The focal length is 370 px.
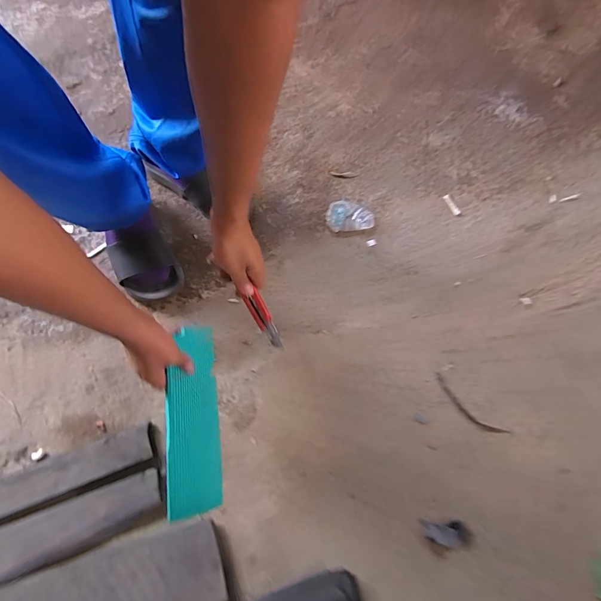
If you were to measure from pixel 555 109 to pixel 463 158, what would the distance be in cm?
31.0

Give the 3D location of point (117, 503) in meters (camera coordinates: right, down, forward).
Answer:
(-0.300, 0.334, 0.600)

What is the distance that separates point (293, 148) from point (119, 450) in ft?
2.418

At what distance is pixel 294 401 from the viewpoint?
0.681m

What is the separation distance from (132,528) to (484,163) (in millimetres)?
1024

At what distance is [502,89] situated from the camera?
3.032 feet

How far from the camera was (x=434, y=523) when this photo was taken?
0.613 meters

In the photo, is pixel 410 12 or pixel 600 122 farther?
pixel 410 12

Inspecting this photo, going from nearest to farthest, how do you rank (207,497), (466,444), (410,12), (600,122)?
(207,497) → (466,444) → (600,122) → (410,12)

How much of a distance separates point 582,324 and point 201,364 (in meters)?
0.743

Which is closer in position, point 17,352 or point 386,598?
point 386,598

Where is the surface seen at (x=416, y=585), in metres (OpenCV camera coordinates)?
(0.183, 0.450, 0.577)

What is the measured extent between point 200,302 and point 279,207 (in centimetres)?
27.6

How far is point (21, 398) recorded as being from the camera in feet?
2.154

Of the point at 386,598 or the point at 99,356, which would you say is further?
the point at 99,356

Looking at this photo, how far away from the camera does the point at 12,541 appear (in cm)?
58.1

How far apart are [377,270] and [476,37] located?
0.723m

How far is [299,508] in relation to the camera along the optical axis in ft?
2.048

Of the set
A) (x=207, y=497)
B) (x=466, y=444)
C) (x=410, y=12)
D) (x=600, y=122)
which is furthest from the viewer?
(x=410, y=12)

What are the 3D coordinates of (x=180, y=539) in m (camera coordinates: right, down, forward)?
(-0.196, 0.389, 0.595)

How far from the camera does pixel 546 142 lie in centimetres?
87.6

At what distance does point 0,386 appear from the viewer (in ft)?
2.164

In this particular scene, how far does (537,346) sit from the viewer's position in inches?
27.93
